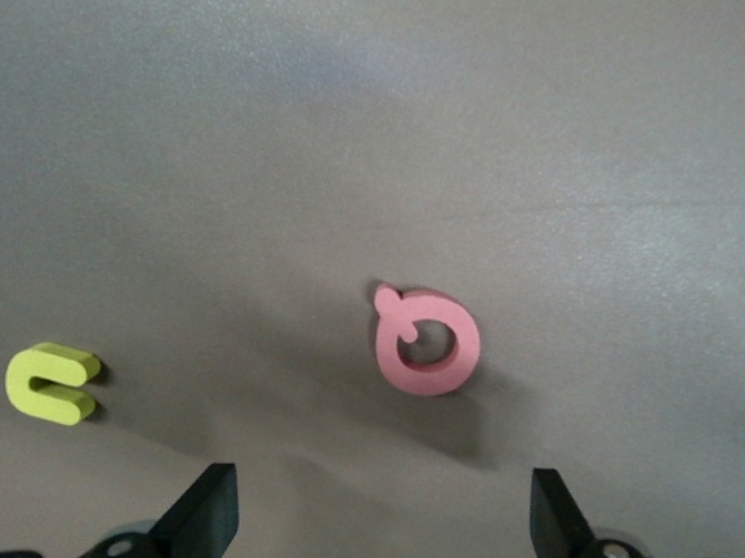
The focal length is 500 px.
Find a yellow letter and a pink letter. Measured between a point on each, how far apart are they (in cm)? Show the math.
Yellow letter: pixel (53, 382), depth ≈ 16.4 cm
Pink letter: pixel (427, 340), depth ≈ 16.0 cm
Gap in the image plane ≈ 12.4 cm
Depth gap = 16.4 − 16.0 = 0.4 cm
Distance = √(gap in the image plane² + depth gap²) = √(12.4² + 0.4²) = 12.4 cm
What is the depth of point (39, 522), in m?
0.178
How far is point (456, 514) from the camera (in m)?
0.177
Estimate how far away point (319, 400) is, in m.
0.166
